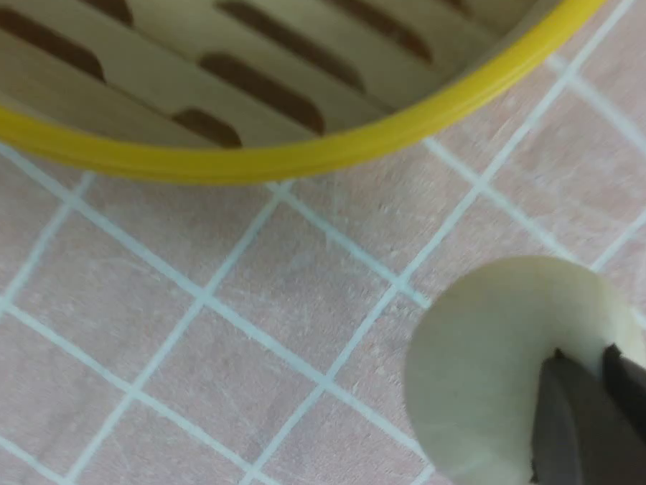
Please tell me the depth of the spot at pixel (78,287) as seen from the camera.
around 202 mm
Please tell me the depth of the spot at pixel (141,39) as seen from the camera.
around 182 mm
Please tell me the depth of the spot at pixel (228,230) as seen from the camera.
around 200 mm
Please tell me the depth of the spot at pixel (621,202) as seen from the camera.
around 204 mm
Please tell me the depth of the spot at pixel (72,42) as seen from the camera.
around 181 mm
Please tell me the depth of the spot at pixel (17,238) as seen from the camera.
around 198 mm
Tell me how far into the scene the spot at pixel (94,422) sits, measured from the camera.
around 210 mm
